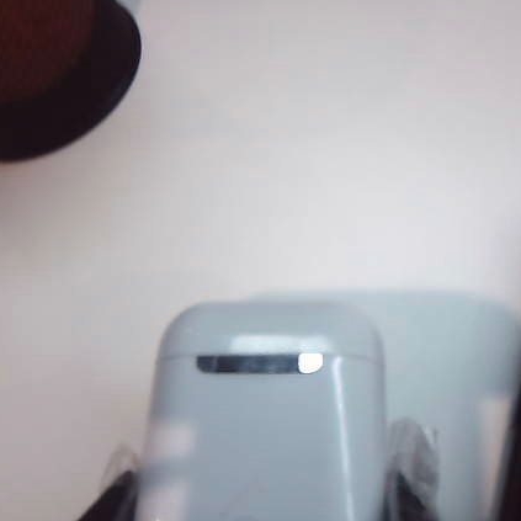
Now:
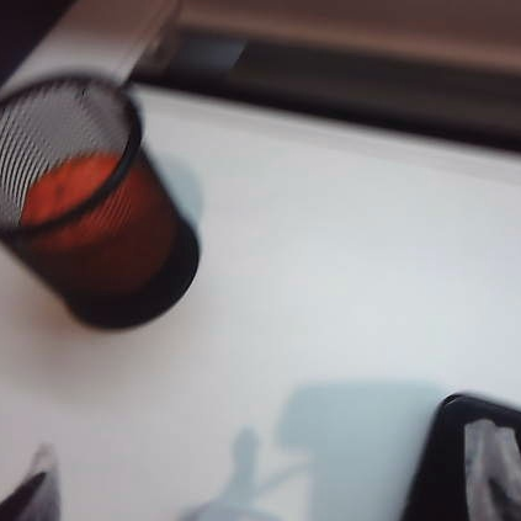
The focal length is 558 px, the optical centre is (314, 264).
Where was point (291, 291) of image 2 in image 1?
[285, 86]
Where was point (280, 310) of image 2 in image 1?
[269, 116]
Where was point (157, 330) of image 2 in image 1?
[81, 160]
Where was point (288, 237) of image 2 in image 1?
[277, 10]
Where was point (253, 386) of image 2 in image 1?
[232, 227]
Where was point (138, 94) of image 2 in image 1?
out of view
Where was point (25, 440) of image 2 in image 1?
out of view
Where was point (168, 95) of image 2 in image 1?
out of view
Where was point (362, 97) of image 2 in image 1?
out of view
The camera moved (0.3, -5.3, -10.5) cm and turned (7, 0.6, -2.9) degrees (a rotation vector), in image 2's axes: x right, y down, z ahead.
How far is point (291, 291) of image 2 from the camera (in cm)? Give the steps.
Match in image 1: (285, 86)
Lens distortion: small
Without the rotation = (285, 86) rotated by (-7, -0.6, 2.9) degrees = (287, 157)
Disparity in y = 157 − 291 = -134 px
Pixels from centre = 157 − 264 = -107 px
Depth = (focal length × move down − pixels from centre × move ahead) / disparity = (558 × (-5.3) − (-107) × (-10.5)) / (-134) = (-2957.4 − 1123.5) / (-134) = -4080.9 / (-134) = 30.5 cm
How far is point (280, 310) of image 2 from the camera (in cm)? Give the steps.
Match in image 1: (269, 116)
Lens distortion: small
Without the rotation = (269, 116) rotated by (-7, -0.6, 2.9) degrees = (270, 185)
Disparity in y = 185 − 310 = -125 px
Pixels from centre = 185 − 264 = -79 px
Depth = (focal length × move down − pixels from centre × move ahead) / disparity = (558 × (-5.3) − (-79) × (-10.5)) / (-125) = (-2957.4 − 829.5) / (-125) = -3786.9 / (-125) = 30.3 cm
